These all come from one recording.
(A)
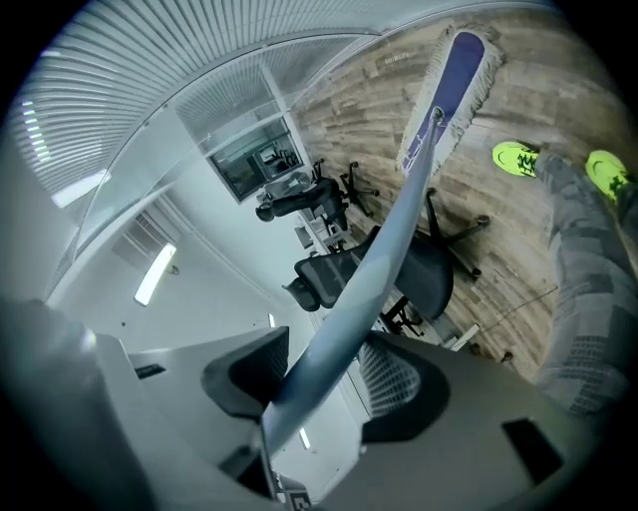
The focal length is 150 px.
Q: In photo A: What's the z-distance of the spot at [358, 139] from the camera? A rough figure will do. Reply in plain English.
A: It's roughly 4 feet from the lens.
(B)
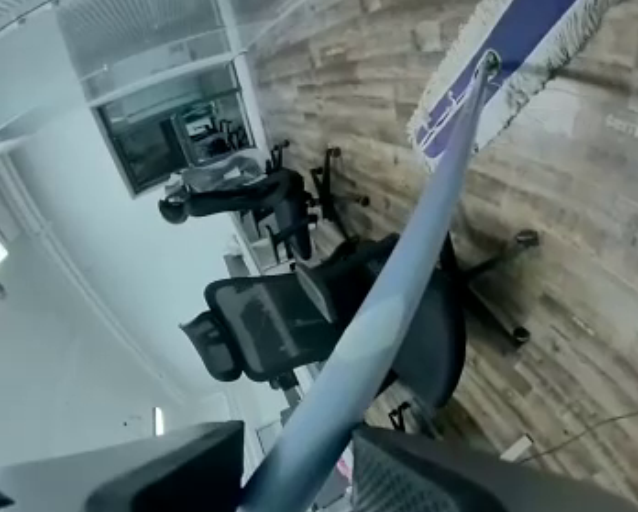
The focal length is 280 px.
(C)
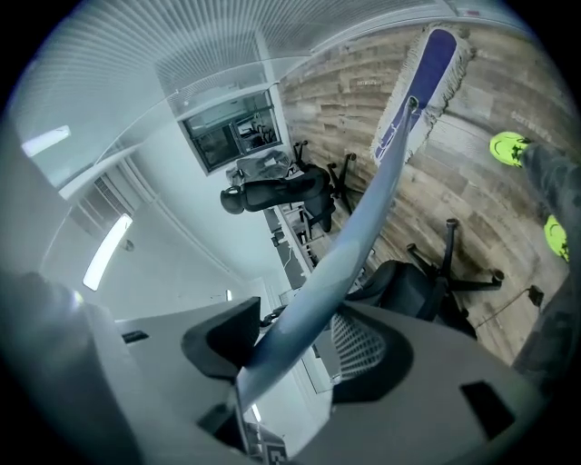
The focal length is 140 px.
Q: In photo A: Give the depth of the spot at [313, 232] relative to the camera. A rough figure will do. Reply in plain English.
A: 9 feet, roughly.
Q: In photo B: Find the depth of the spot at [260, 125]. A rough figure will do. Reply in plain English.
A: About 12 feet.
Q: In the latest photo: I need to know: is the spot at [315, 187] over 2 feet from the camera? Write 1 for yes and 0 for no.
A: 1
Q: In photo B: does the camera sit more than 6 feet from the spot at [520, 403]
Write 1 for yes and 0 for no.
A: 0
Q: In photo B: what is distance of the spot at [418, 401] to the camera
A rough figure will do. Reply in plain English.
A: Close to 7 feet.
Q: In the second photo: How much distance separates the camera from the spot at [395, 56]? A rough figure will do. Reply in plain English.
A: The spot at [395, 56] sits about 4 feet away.
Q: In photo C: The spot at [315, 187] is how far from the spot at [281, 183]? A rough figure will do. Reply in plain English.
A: It comes to 1 foot.
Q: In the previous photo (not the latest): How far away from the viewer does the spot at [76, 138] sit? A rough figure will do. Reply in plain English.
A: It's about 8 feet away.
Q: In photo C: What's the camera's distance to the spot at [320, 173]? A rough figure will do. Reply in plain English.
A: It's 4 feet away.
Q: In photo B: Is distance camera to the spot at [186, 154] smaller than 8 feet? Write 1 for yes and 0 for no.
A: 0
